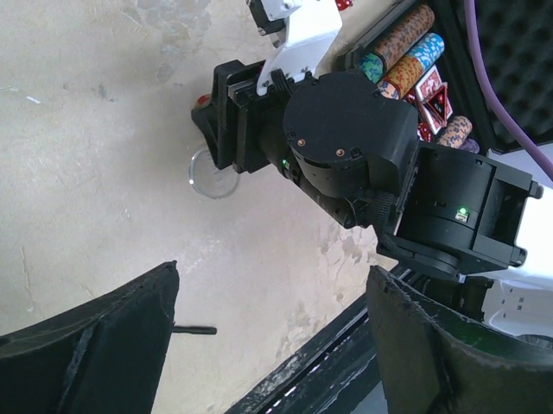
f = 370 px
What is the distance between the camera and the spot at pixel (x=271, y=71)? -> 10.3 inches
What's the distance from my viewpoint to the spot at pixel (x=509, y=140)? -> 25.0 inches
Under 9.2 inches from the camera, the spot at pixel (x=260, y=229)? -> no
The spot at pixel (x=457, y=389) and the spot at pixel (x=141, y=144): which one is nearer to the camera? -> the spot at pixel (x=457, y=389)
